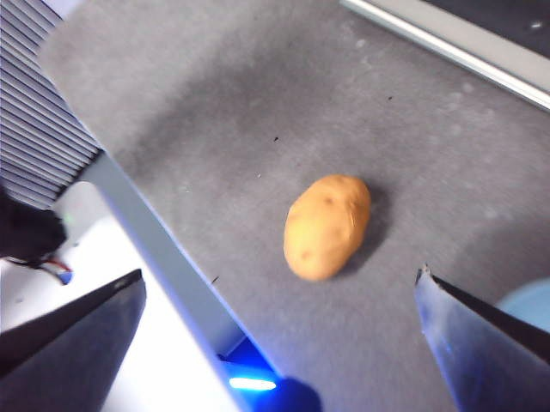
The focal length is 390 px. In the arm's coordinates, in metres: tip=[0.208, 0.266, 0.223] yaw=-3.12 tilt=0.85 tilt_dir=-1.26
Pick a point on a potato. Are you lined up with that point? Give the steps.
Potato: at (327, 219)
Going straight down, the gripper lands at: (361, 340)
Gap right in the picture ≈ -0.011 m
Gap up in the picture ≈ 0.084 m
Picture right, in the arm's axes = (cos(yaw), sin(yaw)) = (cos(-3.12), sin(-3.12)) = (-1.000, -0.022)
Picture up, in the arm's axes = (-sin(yaw), cos(yaw)) = (0.022, -1.000)
Move = gap right · picture right + gap up · picture up = -0.011 · (-1.000, -0.022) + 0.084 · (0.022, -1.000) = (0.013, -0.084) m
Goal = tip + move = (0.208, 0.266) + (0.013, -0.084) = (0.221, 0.182) m
Length of the move = √(0.013² + (-0.084)²) = 0.085 m
Lined up (within 0.02 m)? 0.085 ≥ 0.02, so no
